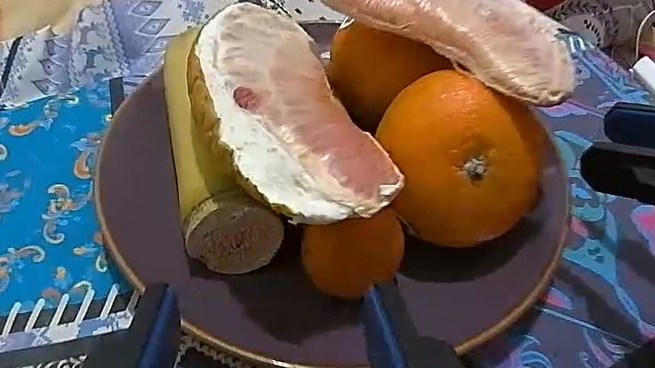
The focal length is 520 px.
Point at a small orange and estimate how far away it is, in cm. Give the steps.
Position in the image: (353, 254)
Endpoints: (303, 268), (404, 245)
Size in the image = √((404 − 303)² + (268 − 245)²) = 104 px
True size ≈ 3.3 cm
Distance from the camera = focal length × true size / size in the image = 520 × 3.3 / 104 = 16.5 cm
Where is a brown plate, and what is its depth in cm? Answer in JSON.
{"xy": [269, 315], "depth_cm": 16.3}
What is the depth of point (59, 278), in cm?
18.2
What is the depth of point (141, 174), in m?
0.202
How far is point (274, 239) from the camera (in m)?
0.170
